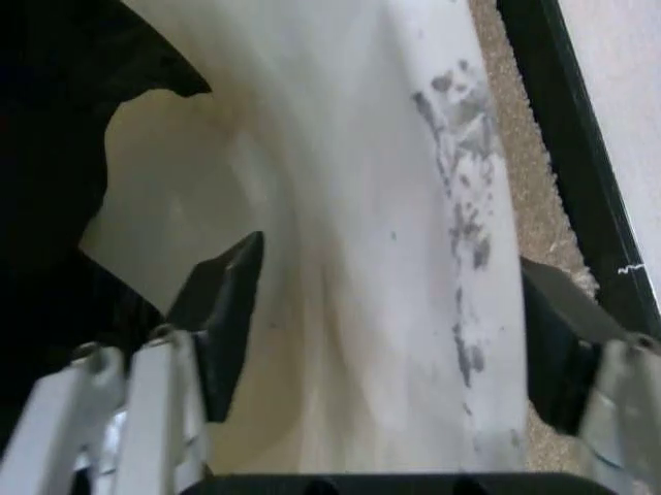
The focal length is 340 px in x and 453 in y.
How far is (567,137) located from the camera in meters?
0.285

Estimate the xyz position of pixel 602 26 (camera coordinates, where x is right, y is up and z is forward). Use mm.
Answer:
(185, 113, 225)

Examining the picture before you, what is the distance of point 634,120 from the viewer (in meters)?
0.229

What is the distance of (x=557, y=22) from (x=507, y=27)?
0.149 ft

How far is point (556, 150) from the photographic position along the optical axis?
11.82 inches

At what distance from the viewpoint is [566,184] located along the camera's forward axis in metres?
0.303

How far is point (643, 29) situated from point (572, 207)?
0.132 metres

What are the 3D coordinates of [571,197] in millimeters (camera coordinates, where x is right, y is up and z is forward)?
(222, 35, 303)

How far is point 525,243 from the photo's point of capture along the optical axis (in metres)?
0.317

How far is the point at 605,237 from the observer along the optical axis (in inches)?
11.35

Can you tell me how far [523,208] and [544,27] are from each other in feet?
0.379

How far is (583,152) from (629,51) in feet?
0.242

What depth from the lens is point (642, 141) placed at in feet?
0.752

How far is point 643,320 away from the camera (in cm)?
28.5

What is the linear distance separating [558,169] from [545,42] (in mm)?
87

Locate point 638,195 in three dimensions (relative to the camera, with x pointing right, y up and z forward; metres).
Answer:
(0.231, 0.029, 0.247)

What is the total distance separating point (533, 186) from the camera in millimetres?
312
